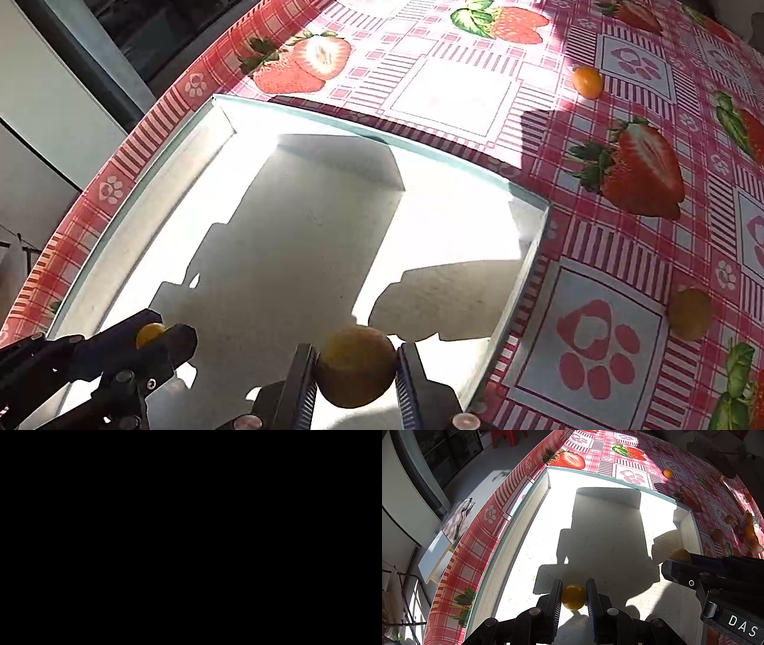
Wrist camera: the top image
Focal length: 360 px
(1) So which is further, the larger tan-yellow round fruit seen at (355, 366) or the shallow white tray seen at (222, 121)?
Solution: the shallow white tray
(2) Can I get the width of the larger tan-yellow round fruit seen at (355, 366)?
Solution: 2.9 cm
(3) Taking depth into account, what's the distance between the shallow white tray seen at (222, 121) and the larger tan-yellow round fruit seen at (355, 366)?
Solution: 18.9 cm
